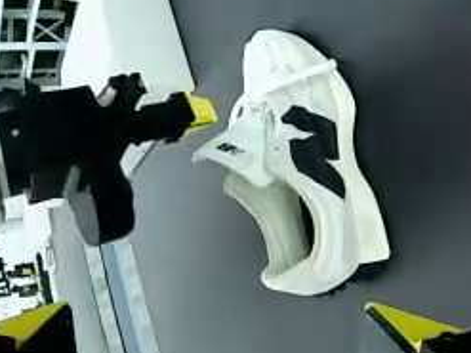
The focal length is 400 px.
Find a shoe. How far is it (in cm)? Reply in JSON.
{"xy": [286, 147], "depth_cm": 36.2}
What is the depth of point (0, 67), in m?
4.280
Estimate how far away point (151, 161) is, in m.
0.840
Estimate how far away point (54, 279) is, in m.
2.456
